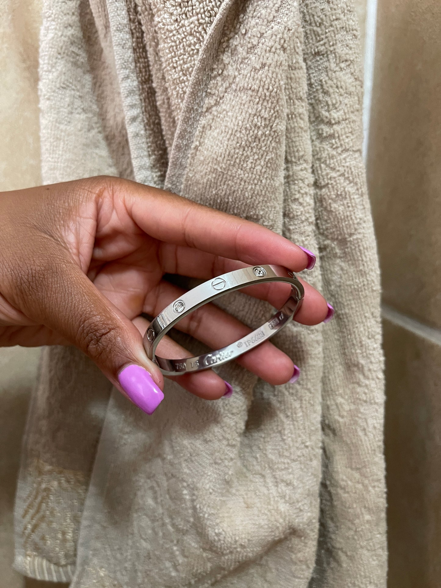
The silver bangle bracelet at column 209, row 296 is at a depth of 17.0 cm.
Measured along its longest side, the silver bangle bracelet at column 209, row 296 is about 5.9 cm.
